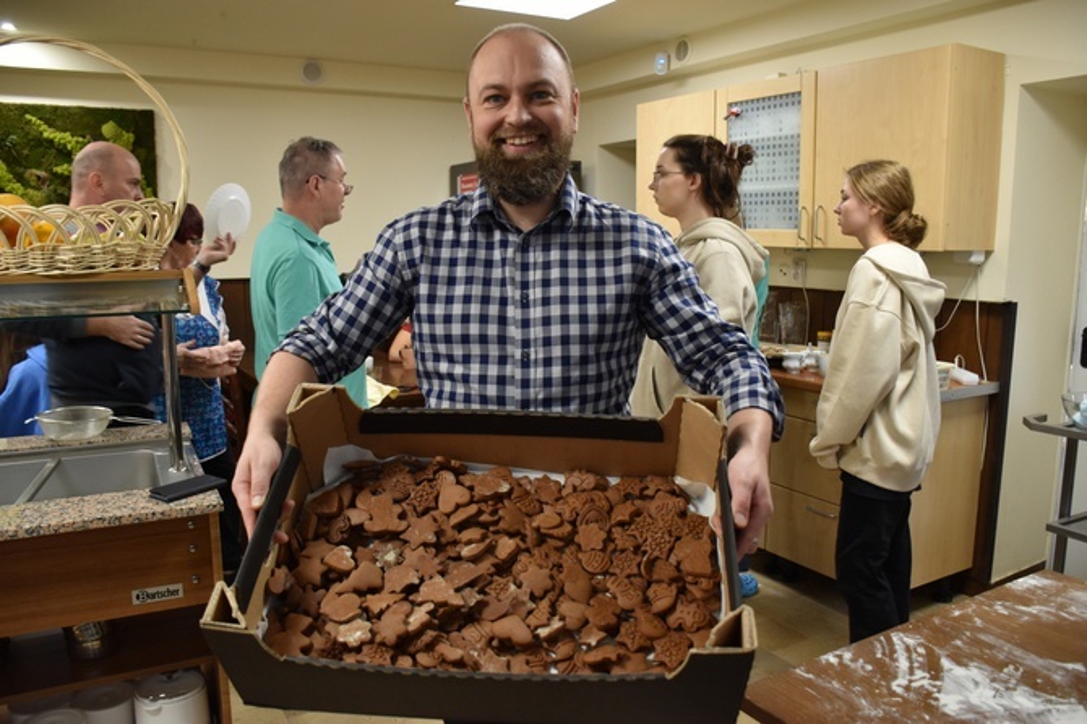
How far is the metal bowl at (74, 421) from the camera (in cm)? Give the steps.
Edges: (36, 420), (113, 417)
Physical size ~ 19.9 cm
Size in the image = sqrt((113 - 36)**2 + (420 - 417)**2) = 77 px
Focal length ~ 810 px
Distance = focal length * physical size / size in the image = 810 * 19.9 / 77 = 209.3 cm
